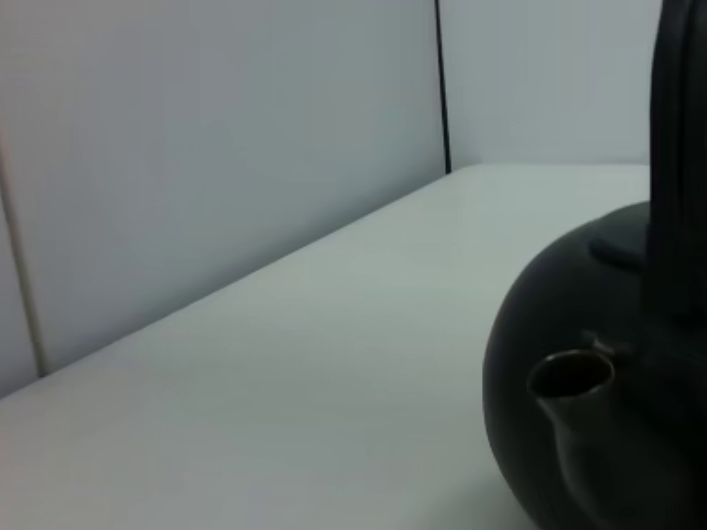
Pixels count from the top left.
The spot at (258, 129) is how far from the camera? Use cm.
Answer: 62.3 centimetres
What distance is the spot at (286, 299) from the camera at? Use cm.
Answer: 56.9 centimetres
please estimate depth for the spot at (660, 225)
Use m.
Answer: 0.252 metres
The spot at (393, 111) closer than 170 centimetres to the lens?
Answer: Yes
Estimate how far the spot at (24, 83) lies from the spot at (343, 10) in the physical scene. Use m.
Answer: 0.257 metres
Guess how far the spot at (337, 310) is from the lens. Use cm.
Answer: 54.4 centimetres
